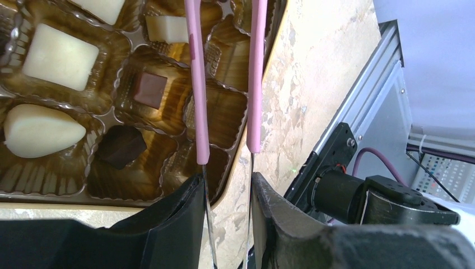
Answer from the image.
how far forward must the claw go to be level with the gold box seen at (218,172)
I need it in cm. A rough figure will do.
2 cm
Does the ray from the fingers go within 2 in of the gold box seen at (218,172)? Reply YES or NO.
YES
